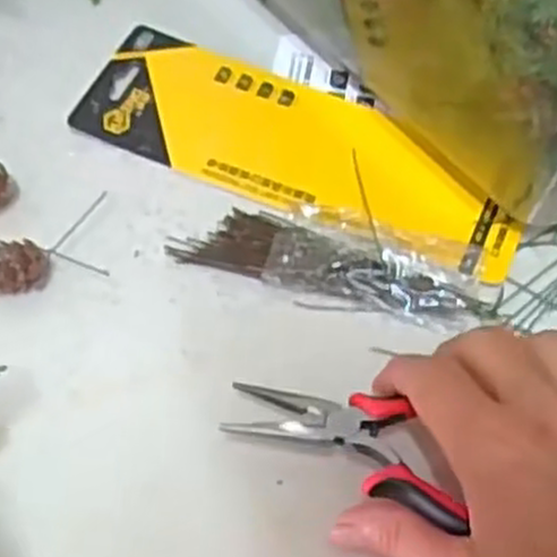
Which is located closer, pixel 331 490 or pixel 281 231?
pixel 331 490

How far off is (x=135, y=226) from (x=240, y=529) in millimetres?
149

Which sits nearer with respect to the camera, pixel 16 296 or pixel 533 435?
pixel 533 435

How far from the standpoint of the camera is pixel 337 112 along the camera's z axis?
436 millimetres

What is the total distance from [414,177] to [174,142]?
0.384 feet

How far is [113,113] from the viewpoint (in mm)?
429

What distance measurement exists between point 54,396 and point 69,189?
10.8 centimetres

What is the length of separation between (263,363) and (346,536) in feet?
0.278

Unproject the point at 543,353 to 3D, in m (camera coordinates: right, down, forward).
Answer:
(0.094, 0.027, 0.305)

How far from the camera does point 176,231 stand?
39.4 cm

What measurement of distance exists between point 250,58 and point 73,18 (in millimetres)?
102

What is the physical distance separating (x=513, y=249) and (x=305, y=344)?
10.6 centimetres

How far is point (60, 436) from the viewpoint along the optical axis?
0.339 m

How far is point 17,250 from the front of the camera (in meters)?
0.361

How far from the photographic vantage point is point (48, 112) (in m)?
0.433

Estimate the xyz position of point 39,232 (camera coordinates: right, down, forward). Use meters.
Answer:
(-0.109, -0.021, 0.389)

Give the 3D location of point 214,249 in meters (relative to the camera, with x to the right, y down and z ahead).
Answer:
(-0.029, -0.013, 0.387)

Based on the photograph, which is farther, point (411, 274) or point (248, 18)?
point (248, 18)

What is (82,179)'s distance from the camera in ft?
1.343

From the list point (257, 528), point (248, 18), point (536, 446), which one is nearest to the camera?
point (536, 446)

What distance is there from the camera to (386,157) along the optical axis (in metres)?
0.418

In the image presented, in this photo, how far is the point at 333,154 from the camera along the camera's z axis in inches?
16.50

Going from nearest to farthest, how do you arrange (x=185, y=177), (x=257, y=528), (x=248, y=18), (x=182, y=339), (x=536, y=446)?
1. (x=536, y=446)
2. (x=257, y=528)
3. (x=182, y=339)
4. (x=185, y=177)
5. (x=248, y=18)
